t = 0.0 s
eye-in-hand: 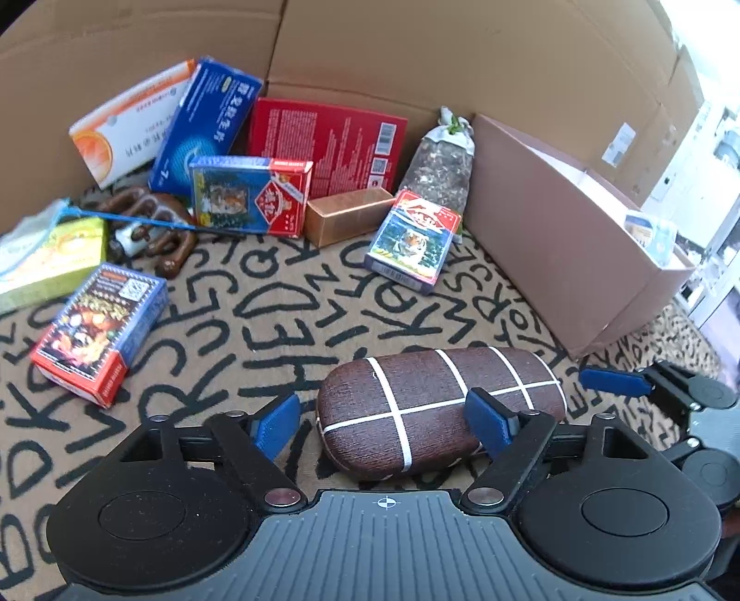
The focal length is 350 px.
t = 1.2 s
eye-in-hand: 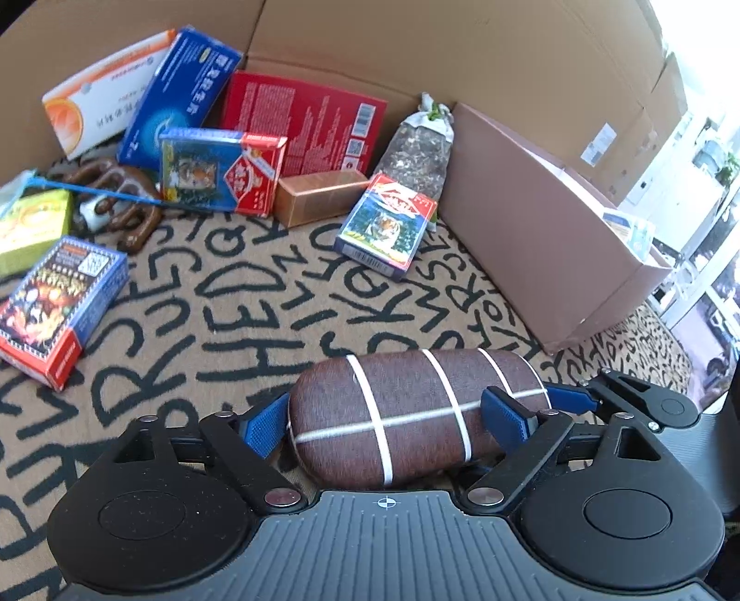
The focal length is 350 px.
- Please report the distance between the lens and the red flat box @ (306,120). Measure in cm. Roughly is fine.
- 24 centimetres
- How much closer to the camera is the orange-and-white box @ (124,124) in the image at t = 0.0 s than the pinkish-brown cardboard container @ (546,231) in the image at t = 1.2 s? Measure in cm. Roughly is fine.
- 9 centimetres
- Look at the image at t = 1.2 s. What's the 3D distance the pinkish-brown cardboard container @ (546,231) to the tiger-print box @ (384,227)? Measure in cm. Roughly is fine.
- 14 centimetres
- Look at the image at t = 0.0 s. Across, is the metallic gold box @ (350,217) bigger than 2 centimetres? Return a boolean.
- true
